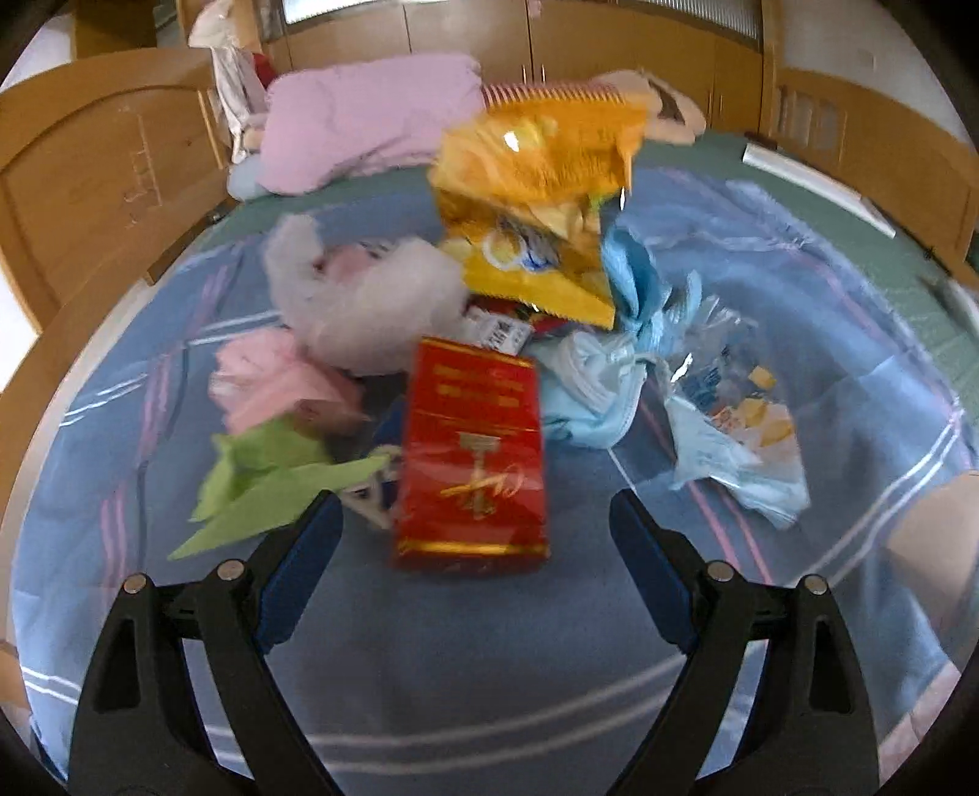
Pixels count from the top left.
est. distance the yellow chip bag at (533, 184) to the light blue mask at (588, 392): 10.4 centimeters.
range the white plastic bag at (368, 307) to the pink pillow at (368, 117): 66.8 centimeters.
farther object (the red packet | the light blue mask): The light blue mask.
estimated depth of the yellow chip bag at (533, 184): 16.2 centimeters.
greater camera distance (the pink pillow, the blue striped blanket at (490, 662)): The pink pillow.
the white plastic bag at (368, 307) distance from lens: 14.6 centimeters.
